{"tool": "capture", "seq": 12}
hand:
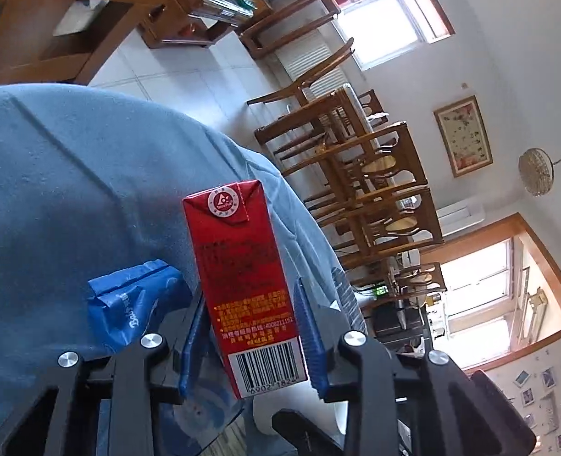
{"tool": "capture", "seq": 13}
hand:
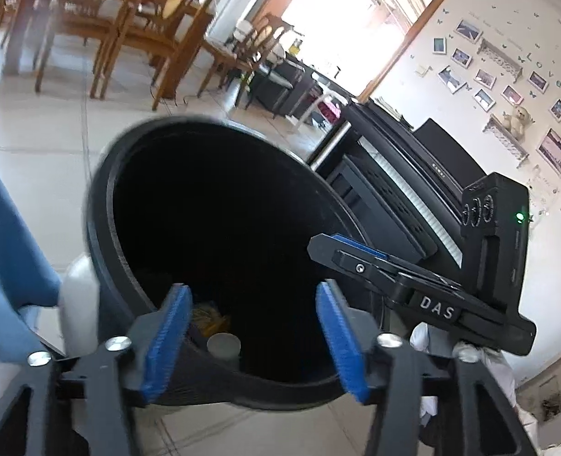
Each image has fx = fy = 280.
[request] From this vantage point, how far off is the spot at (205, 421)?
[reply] 0.68m.
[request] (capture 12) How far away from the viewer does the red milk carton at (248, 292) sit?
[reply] 0.10m.
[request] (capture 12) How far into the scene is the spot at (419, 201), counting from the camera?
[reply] 1.79m.
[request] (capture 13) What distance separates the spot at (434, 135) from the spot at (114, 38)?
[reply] 2.03m.
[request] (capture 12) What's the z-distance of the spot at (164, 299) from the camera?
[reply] 0.11m.
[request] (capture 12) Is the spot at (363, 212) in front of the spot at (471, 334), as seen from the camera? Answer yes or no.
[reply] Yes.
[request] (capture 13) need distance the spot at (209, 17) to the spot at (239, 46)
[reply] 1.08m.
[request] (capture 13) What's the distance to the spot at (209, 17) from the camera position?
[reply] 1.44m.
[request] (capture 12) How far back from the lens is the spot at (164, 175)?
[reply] 0.14m.
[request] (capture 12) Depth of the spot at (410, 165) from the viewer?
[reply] 1.58m.
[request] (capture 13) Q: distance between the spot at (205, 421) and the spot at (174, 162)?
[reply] 0.78m.
